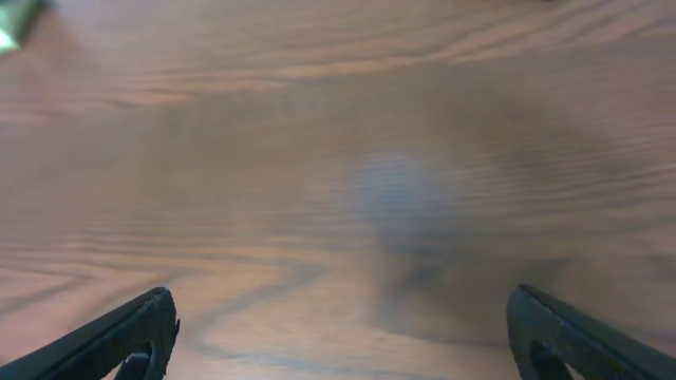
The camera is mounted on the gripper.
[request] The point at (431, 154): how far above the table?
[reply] 0.000 metres
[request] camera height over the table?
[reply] 0.238 metres
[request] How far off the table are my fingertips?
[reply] 0.140 metres
